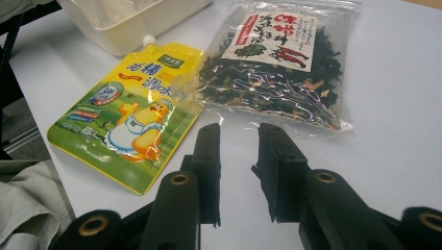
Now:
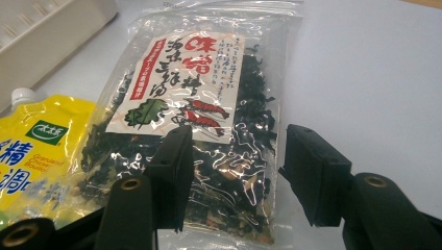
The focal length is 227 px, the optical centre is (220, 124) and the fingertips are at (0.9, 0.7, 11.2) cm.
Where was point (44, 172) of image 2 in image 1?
[170, 82]
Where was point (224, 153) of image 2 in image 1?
[306, 76]
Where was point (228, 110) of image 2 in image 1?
[308, 56]
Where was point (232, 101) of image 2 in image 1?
[310, 52]
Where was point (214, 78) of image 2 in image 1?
[296, 38]
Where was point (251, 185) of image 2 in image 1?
[325, 95]
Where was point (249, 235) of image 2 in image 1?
[322, 123]
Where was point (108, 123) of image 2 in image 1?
[223, 54]
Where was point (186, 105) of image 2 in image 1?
[278, 49]
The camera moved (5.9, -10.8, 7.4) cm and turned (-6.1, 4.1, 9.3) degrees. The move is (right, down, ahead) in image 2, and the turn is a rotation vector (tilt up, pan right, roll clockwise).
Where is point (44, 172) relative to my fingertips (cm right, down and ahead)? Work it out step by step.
Match in image 1: (170, 82)
Lens distortion: small
Corrected for the turn = (170, 82) rotated by (6.1, -4.1, -9.3) degrees = (143, 66)
Shift in y = 66 - 172 = -106 px
Pixels from centre = 66 - 124 = -58 px
Depth = (focal length · move down - pixels from centre · move ahead) / shift = (227 · (-10.8) - (-58) · 7.4) / (-106) = (-2451.6 - (-429.2)) / (-106) = -2022.4 / (-106) = 19.1 cm
Right of the camera ≈ -15.0 cm
Down from the camera ≈ 4.0 cm
Offset = (right, down, depth) - fingertips = (-15.0, 4.0, 19.1) - (0.9, 0.7, 11.2) = (-15.9, 3.3, 7.9) cm
Is that point where the fingertips would close? no
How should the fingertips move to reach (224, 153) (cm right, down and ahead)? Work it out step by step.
Match in image 1: (306, 76)
Lens distortion: small
Corrected for the turn = (306, 76) rotated by (6.1, -4.1, -9.3) degrees = (279, 39)
Shift in y = 39 - 153 = -114 px
Pixels from centre = 39 - 124 = -85 px
Depth = (focal length · move down - pixels from centre · move ahead) / shift = (227 · (-10.8) - (-85) · 7.4) / (-114) = (-2451.6 - (-629)) / (-114) = -1822.6 / (-114) = 16.0 cm
Right of the camera = (x - centre x) · depth / focal length = (224 - 220) · 16.0 / 227 = 0.3 cm
Down from the camera = (y - centre y) · depth / focal length = (153 - 124) · 16.0 / 227 = 2.0 cm
Offset = (right, down, depth) - fingertips = (0.3, 2.0, 16.0) - (0.9, 0.7, 11.2) = (-0.6, 1.3, 4.8) cm
Is that point where the fingertips would close? no
